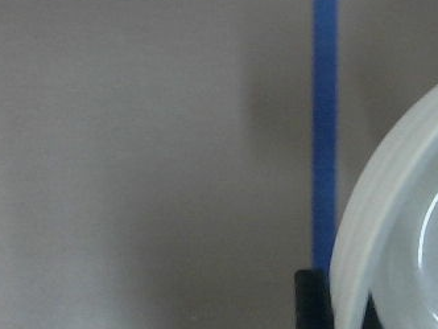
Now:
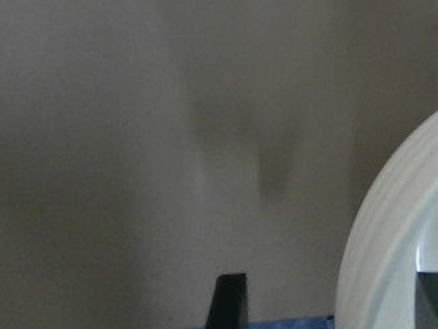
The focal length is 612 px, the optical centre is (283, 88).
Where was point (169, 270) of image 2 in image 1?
out of view
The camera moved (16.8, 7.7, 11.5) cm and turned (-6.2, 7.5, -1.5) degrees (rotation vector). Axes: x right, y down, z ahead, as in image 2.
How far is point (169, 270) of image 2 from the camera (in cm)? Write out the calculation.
Same point in image 1: out of view, so can't triangulate
Depth by eye ≈ 19.1 cm
